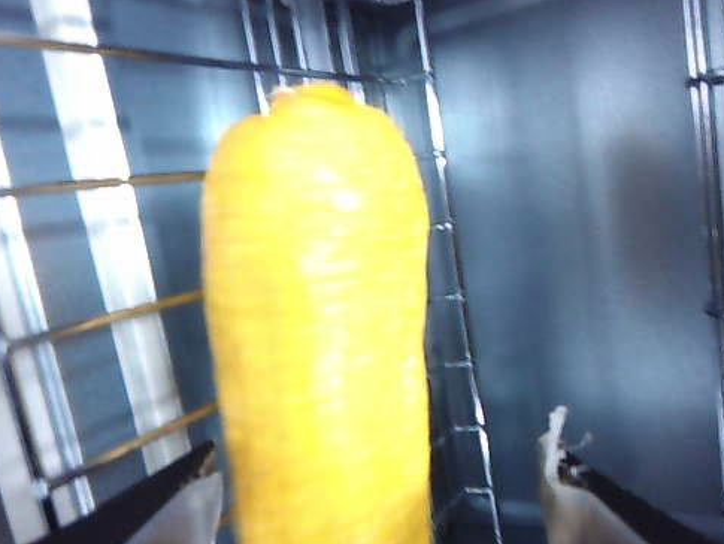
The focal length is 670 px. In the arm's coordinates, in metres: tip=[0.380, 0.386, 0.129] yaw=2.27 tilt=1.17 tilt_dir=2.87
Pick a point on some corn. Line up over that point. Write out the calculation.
Corn: pixel (321, 393)
Going straight down, the gripper lands at: (384, 459)
Error right in the image ≈ -0.013 m
Error up in the image ≈ 0.012 m
Image right, in the arm's axes = (cos(yaw), sin(yaw)) = (cos(2.27), sin(2.27)) = (-0.644, 0.765)
Image up, in the arm's axes = (-sin(yaw), cos(yaw)) = (-0.765, -0.644)
Move = error right · image right + error up · image up = -0.013 · (-0.644, 0.765) + 0.012 · (-0.765, -0.644) = (-0.001, -0.018) m
New position = tip + move = (0.380, 0.386) + (-0.001, -0.018) = (0.379, 0.368) m
Distance to move = √((-0.001)² + (-0.018)²) = 0.018 m
Already lined up (within 0.02 m)? 0.018 < 0.02, so yes
